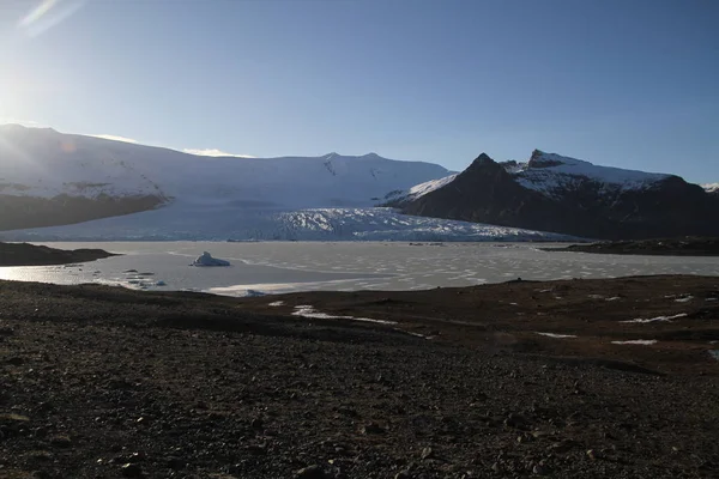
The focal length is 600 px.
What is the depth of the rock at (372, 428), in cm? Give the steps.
Endpoints: (360, 429), (384, 429)
Actual span ≈ 30.6 cm
Span in pixels = 384 - 360 = 24 px
Distance = focal length * actual span / span in pixels = 600 * 30.6 / 24 = 765.0 cm
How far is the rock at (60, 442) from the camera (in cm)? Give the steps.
Endpoints: (50, 440), (71, 442)
Actual span ≈ 20.4 cm
Span in pixels = sqrt((71 - 50)^2 + (442 - 440)^2) = 21 px
Distance = focal length * actual span / span in pixels = 600 * 20.4 / 21 = 582.9 cm
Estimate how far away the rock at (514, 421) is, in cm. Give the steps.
Endpoints: (504, 420), (526, 423)
Actual span ≈ 31.8 cm
Span in pixels = sqrt((526 - 504)^2 + (423 - 420)^2) = 22 px
Distance = focal length * actual span / span in pixels = 600 * 31.8 / 22 = 867.3 cm
